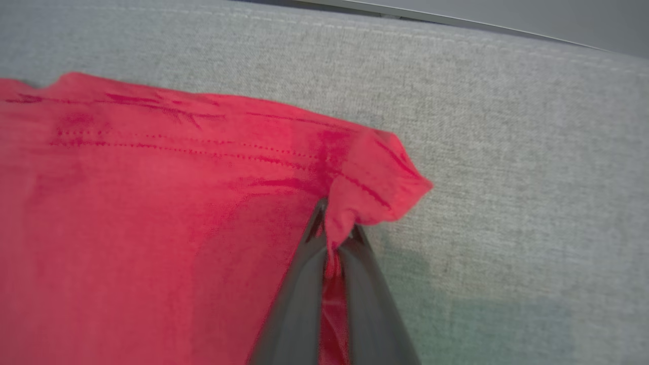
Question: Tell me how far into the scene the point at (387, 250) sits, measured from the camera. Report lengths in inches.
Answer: Somewhere near 3.7 inches.

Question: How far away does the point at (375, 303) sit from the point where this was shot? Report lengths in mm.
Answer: 61 millimetres, roughly.

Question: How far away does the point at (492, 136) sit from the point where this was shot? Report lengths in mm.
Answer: 102 millimetres from the camera.

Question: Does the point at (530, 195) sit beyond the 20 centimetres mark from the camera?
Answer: no

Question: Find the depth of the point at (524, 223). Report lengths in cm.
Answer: Approximately 9.5 centimetres.

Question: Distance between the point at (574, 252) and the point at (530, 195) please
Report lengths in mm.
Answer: That's roughly 27 millimetres.

